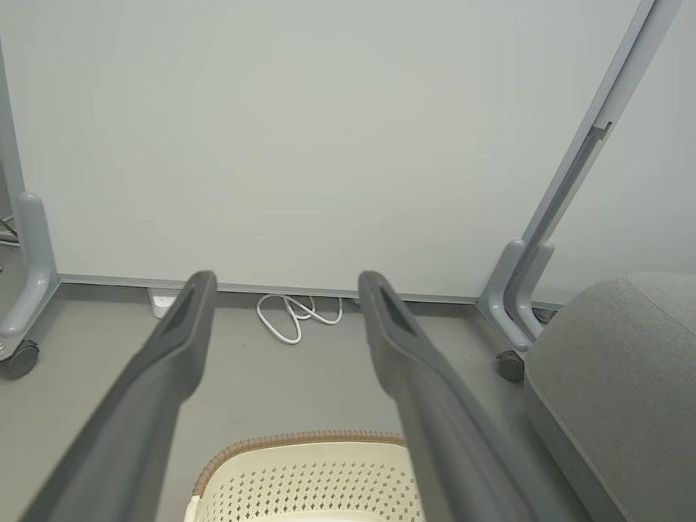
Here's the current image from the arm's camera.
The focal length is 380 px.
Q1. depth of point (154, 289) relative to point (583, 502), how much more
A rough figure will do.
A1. 7 inches.

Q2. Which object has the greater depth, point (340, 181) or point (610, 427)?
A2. Point (340, 181).

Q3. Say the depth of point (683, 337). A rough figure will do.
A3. 19 inches.

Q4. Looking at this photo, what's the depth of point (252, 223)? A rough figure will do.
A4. 27 inches.

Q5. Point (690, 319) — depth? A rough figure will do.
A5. 20 inches.

